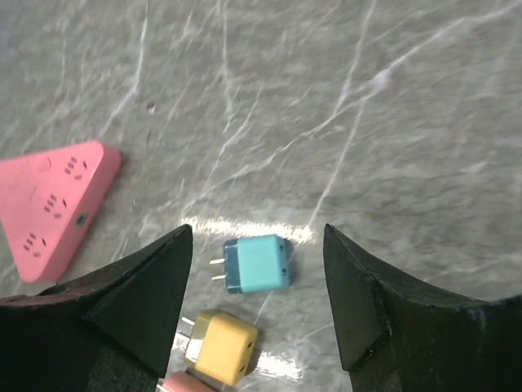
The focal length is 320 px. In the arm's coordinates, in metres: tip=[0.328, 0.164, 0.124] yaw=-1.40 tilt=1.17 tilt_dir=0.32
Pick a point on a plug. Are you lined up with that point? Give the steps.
Plug: pixel (254, 260)
Spot straight below the gripper: (311, 254)
Error right in the picture ≈ -0.037 m
Error up in the picture ≈ -0.006 m
Picture right, in the arm's axes = (cos(yaw), sin(yaw)) = (cos(-1.40), sin(-1.40)) = (0.170, -0.985)
Picture up, in the arm's axes = (-sin(yaw), cos(yaw)) = (0.985, 0.170)
Move = error right · picture right + error up · picture up = -0.037 · (0.170, -0.985) + (-0.006) · (0.985, 0.170) = (-0.012, 0.035) m
Goal = tip + move = (0.328, 0.164) + (-0.012, 0.035) = (0.316, 0.199) m
Length of the move = √((-0.012)² + 0.035²) = 0.037 m
Lined up (within 0.02 m)? 0.037 ≥ 0.02, so no
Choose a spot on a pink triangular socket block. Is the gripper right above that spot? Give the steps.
Pink triangular socket block: pixel (53, 189)
Spot straight below the gripper: (311, 254)
Error right in the picture ≈ -0.246 m
Error up in the picture ≈ 0.066 m
Picture right, in the arm's axes = (cos(yaw), sin(yaw)) = (cos(-1.40), sin(-1.40)) = (0.170, -0.985)
Picture up, in the arm's axes = (-sin(yaw), cos(yaw)) = (0.985, 0.170)
Move = error right · picture right + error up · picture up = -0.246 · (0.170, -0.985) + 0.066 · (0.985, 0.170) = (0.023, 0.254) m
Goal = tip + move = (0.328, 0.164) + (0.023, 0.254) = (0.351, 0.418) m
Length of the move = √(0.023² + 0.254²) = 0.255 m
Lined up (within 0.02 m)? 0.255 ≥ 0.02, so no
